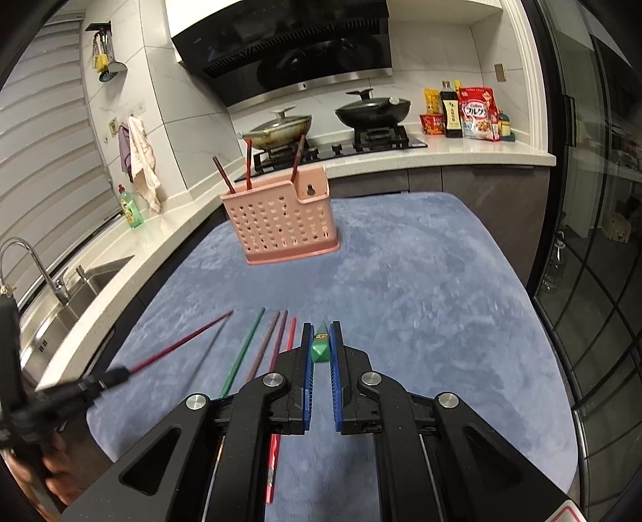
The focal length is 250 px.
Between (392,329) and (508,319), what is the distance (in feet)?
0.514

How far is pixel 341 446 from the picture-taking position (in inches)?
7.39

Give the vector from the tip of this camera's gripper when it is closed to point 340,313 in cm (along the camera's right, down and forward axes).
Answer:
(2.2, 2.1, 19.6)

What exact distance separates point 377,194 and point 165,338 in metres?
0.737

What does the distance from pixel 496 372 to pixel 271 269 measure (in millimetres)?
387

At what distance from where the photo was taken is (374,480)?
154 mm

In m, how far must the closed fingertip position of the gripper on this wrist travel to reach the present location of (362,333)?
0.174

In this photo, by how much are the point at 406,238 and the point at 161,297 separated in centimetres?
51.9

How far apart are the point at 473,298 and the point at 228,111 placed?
143.9 centimetres

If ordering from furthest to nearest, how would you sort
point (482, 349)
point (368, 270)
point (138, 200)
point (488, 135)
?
1. point (138, 200)
2. point (488, 135)
3. point (368, 270)
4. point (482, 349)

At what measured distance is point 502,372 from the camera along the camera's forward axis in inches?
7.75

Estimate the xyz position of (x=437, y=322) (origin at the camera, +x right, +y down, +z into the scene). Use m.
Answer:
(0.139, 0.064, 0.275)

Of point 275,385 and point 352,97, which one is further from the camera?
point 352,97

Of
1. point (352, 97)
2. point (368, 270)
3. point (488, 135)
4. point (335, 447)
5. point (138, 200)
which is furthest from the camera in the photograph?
point (352, 97)

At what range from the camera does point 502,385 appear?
18.7 centimetres

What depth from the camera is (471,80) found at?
862 millimetres

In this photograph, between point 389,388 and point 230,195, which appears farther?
point 230,195

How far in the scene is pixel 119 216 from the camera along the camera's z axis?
2.952 feet

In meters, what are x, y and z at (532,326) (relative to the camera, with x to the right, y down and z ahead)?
(0.263, 0.070, 0.223)

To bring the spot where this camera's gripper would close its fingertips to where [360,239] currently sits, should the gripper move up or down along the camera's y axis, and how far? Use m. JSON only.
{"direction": "up", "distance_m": 0.094}

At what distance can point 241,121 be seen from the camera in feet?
3.868

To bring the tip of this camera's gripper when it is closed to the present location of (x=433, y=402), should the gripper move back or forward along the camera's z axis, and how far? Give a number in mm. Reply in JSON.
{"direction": "back", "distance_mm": 66}

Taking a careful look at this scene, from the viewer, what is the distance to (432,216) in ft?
1.556

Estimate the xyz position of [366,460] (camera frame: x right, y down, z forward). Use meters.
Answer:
(0.040, 0.170, 0.171)

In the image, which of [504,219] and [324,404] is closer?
[324,404]

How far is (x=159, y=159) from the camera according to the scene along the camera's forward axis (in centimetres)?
77.1
